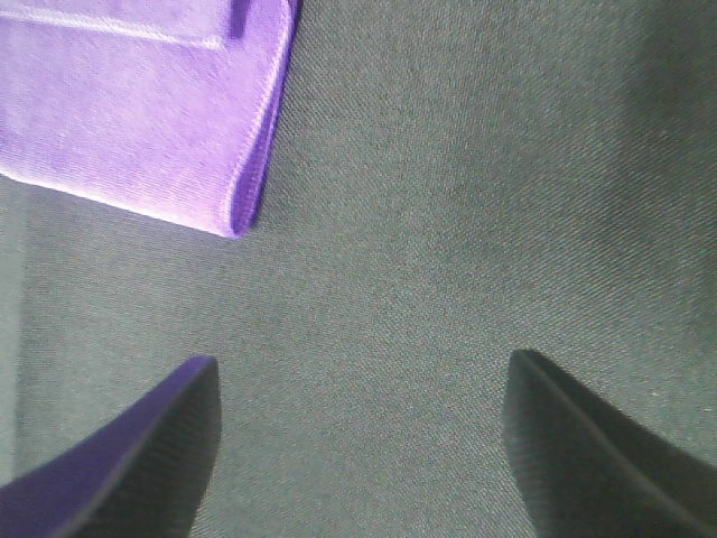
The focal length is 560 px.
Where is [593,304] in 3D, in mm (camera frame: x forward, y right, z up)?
(259, 108, -25)

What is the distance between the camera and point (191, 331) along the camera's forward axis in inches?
11.98

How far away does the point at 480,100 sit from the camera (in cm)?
25.1

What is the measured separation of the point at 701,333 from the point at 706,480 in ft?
0.693

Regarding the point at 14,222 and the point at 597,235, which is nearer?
the point at 597,235

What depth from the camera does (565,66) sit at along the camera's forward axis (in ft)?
0.795

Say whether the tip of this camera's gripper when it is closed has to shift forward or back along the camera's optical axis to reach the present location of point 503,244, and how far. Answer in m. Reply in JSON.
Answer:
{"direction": "forward", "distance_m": 0.141}

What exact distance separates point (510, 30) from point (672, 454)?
0.681 ft

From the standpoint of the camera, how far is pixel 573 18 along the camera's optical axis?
23.8cm

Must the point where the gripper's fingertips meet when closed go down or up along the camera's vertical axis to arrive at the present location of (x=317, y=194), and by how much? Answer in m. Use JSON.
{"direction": "up", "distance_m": 0.058}

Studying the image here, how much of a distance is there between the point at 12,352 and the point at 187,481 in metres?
0.287

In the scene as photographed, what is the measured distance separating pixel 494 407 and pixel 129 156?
0.726 ft

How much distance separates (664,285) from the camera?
0.251 m

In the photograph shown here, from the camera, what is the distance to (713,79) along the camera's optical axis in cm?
23.2

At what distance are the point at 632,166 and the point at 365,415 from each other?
17.5 centimetres

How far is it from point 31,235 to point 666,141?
1.052ft

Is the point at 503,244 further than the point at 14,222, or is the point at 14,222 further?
the point at 14,222

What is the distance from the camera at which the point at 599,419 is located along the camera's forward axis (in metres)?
0.088

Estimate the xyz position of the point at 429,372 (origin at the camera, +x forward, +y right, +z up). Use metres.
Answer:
(0.282, 0.036, -0.062)

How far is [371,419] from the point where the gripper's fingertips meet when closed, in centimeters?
18.2

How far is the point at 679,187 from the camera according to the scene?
243mm

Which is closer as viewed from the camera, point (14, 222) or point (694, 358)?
point (694, 358)

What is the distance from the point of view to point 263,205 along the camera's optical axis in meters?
0.281

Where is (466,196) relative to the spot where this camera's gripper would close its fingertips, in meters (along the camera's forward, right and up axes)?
(0.140, 0.050, 0.056)

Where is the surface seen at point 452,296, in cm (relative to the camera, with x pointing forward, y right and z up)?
(27.2, 4.5, -2.3)
